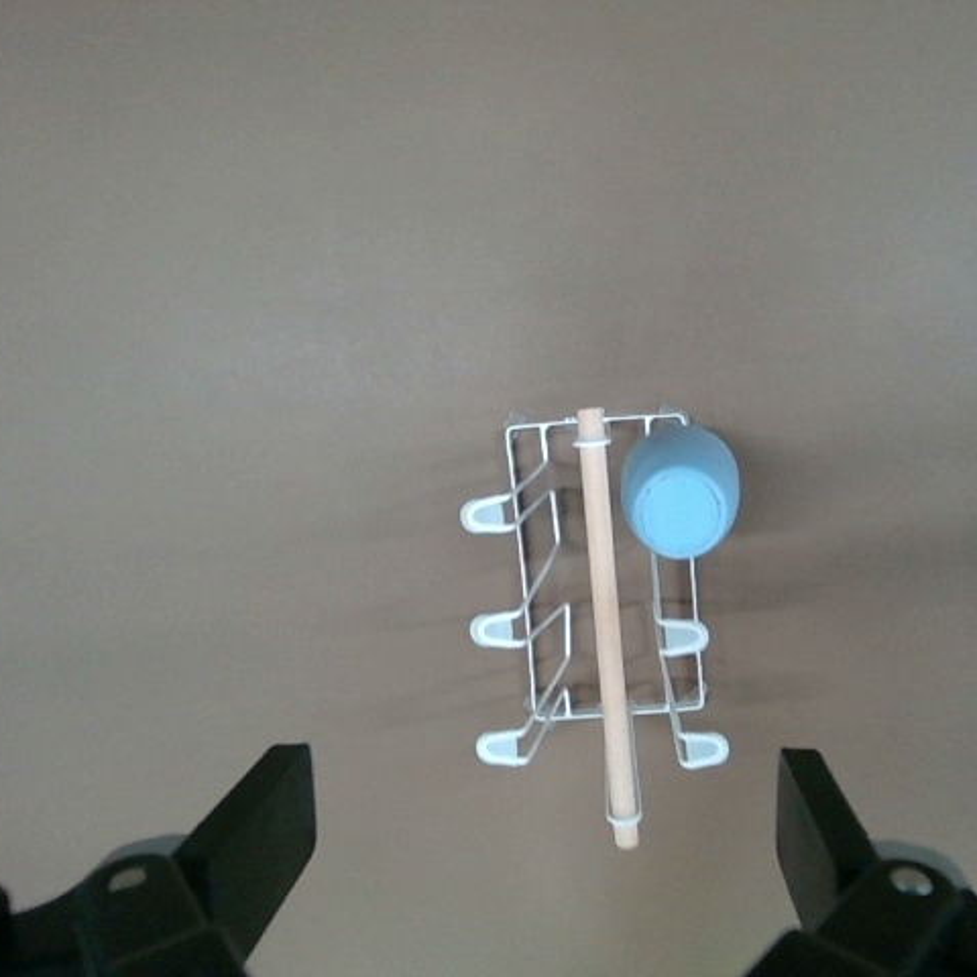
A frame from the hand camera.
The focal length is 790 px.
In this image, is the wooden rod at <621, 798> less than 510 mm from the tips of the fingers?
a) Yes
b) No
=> a
